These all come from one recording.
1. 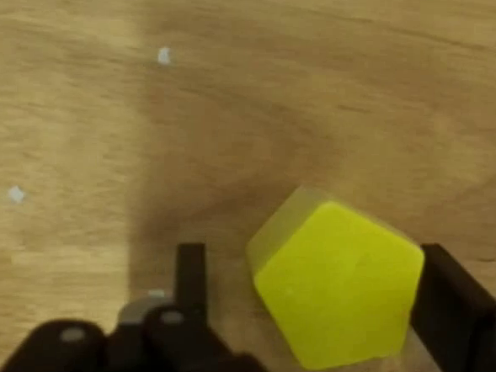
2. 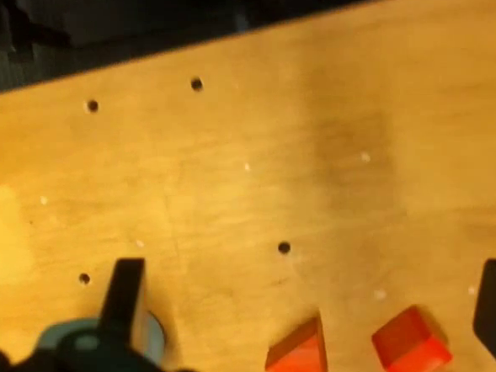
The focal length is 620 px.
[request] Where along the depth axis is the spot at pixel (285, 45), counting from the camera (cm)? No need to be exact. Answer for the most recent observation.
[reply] The camera is 46 cm from the spot at pixel (285, 45).
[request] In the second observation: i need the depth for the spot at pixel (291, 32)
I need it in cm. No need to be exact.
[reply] I'd say 46 cm.
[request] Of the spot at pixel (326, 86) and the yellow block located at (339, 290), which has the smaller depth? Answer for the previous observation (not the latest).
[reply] The yellow block located at (339, 290) is closest.
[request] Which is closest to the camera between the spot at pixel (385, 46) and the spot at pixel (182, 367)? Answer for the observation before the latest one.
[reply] Pretty sure it's the spot at pixel (182, 367).
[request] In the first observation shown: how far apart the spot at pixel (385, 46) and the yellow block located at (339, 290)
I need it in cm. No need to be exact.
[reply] About 8 cm apart.
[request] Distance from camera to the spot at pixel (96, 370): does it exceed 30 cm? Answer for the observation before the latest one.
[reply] no
